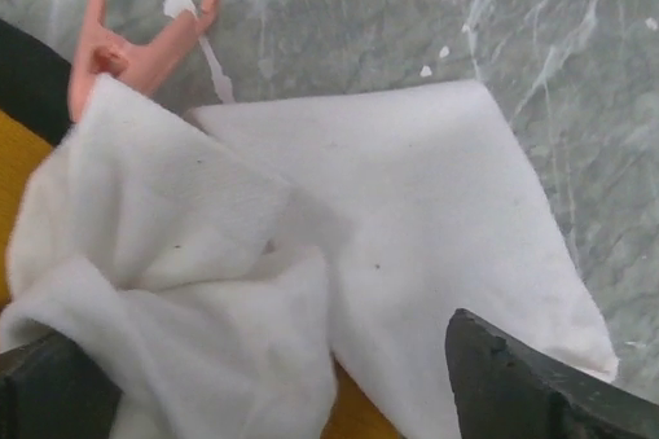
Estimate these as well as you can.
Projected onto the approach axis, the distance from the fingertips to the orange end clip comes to 5.3 cm.
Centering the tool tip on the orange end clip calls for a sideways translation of 4.0 cm to the left.
